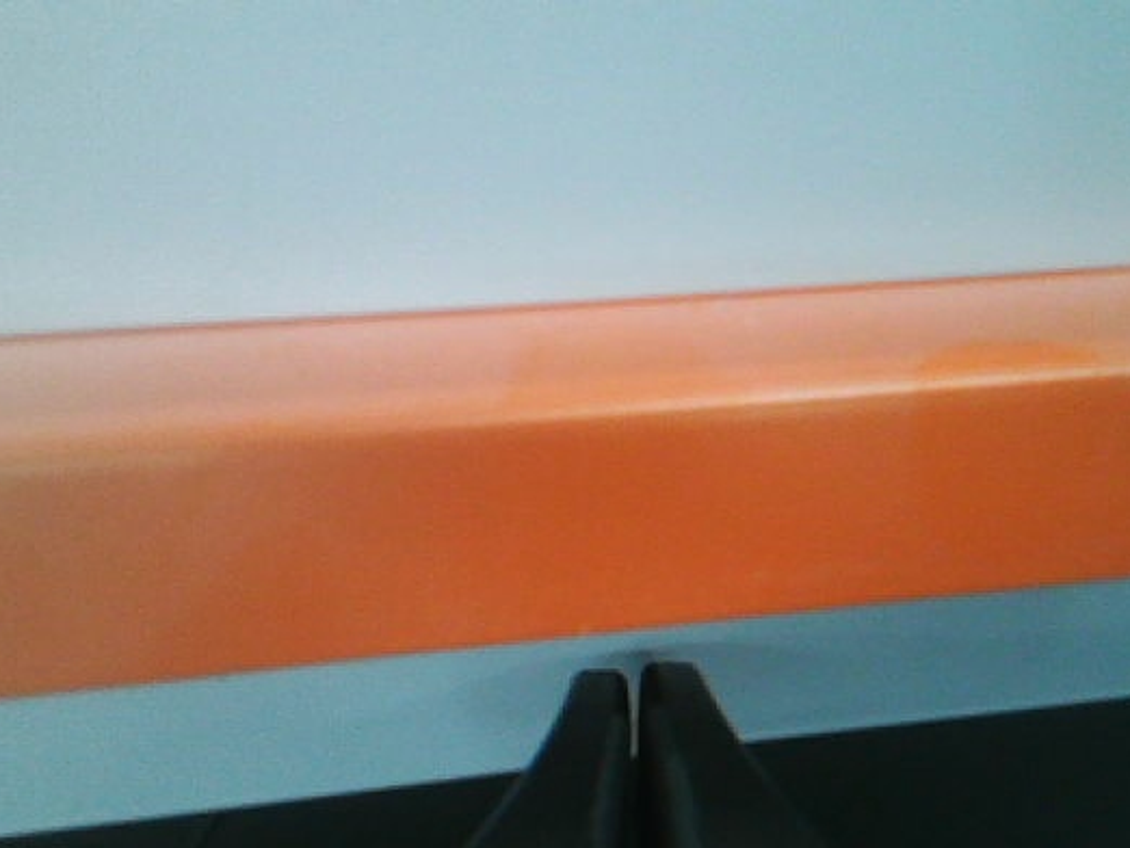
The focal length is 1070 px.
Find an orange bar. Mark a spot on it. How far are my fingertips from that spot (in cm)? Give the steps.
Where the fingertips would meet: pixel (638, 737), depth ≈ 12.0 cm
Orange bar: pixel (213, 498), depth ≈ 8.8 cm
Forward = object depth - fingertip depth = 8.8 - 12.0 = -3.2 cm
Right of the fingertips ≈ -3.5 cm
Down from the fingertips ≈ -2.8 cm
Straight-line distance = √(forward² + right² + down²) = √((-3.2)² + (-3.5)² + (-2.8)²) = 5.5 cm
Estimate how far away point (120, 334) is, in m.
0.105
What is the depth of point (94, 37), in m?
0.093
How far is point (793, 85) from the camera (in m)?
0.101
